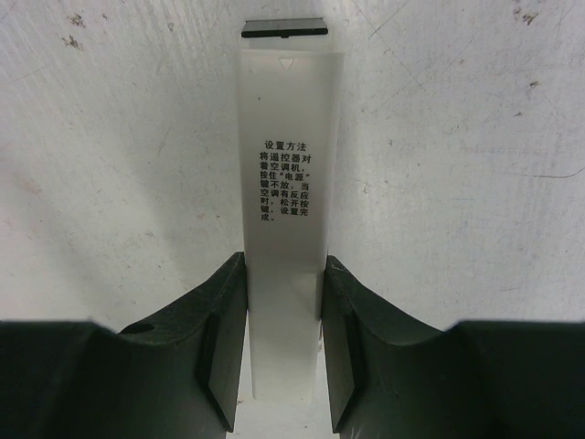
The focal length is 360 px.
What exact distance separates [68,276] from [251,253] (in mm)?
114

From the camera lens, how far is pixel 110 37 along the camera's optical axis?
12.0 centimetres

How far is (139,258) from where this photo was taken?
0.175m

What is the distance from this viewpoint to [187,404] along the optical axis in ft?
0.211

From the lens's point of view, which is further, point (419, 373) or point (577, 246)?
point (577, 246)

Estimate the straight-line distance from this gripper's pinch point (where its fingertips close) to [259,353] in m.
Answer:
0.039

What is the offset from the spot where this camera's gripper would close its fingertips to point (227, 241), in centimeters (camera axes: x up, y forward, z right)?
(0.8, 2.1, -2.7)

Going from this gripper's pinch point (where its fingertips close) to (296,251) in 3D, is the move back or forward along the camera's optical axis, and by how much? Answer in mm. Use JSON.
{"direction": "back", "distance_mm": 23}

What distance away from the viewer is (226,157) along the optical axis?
14.6 centimetres

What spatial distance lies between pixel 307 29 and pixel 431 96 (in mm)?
53

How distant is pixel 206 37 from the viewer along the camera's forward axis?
12.1 centimetres

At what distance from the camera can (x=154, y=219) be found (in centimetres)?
16.2

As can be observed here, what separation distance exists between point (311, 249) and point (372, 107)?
5.8 cm

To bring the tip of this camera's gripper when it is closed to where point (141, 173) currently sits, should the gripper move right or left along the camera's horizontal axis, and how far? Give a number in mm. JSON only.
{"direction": "left", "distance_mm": 59}

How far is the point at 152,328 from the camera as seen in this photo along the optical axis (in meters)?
0.072

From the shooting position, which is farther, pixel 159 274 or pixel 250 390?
pixel 250 390

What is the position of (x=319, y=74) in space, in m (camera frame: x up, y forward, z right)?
(0.040, 0.099, 0.008)

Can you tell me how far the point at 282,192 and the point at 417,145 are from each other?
0.064m

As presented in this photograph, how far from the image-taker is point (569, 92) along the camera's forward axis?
13.3cm

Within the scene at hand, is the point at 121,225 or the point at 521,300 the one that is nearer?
the point at 121,225

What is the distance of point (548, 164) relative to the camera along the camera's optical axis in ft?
0.490

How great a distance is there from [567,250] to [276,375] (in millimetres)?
154

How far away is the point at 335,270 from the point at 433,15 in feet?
0.298

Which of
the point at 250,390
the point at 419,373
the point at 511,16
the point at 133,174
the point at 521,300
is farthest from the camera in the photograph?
the point at 250,390

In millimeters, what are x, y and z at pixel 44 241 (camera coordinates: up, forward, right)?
(-11, 168, -116)

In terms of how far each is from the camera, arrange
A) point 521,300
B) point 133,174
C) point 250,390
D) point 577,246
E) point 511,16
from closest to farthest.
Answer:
point 511,16 < point 133,174 < point 577,246 < point 521,300 < point 250,390

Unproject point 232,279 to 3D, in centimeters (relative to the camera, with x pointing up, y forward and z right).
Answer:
(-1.9, 11.2, -1.8)
